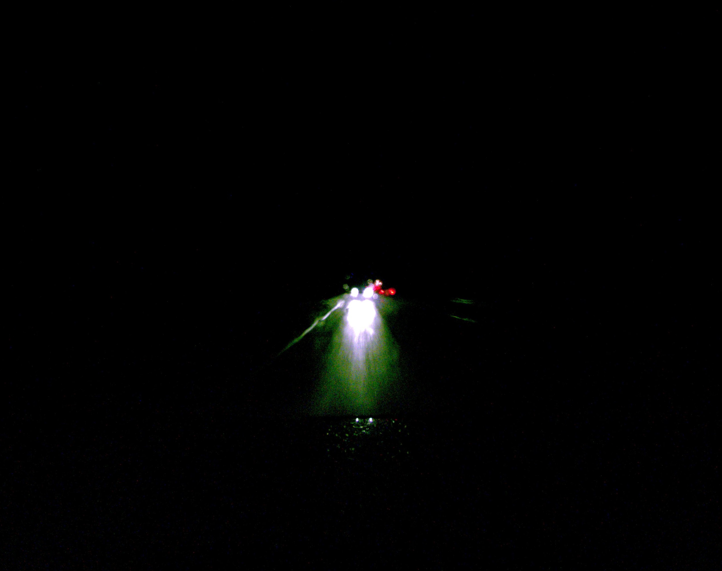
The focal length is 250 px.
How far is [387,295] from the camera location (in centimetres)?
3469

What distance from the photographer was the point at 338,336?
8.44 meters

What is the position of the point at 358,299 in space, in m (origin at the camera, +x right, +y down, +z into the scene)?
(-0.42, 1.37, 31.24)

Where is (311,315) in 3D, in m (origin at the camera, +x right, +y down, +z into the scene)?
(-2.48, 1.33, 12.40)

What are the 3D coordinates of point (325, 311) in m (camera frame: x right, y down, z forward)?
(-2.16, 1.35, 14.79)

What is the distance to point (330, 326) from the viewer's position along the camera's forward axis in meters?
10.4

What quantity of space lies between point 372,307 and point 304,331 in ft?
35.6

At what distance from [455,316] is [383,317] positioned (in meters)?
4.13

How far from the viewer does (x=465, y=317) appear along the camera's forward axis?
1362cm

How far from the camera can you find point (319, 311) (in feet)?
48.3

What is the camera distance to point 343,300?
2586 centimetres

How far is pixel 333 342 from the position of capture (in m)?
7.61

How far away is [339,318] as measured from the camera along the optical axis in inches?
520

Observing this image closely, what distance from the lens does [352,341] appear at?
7813 millimetres
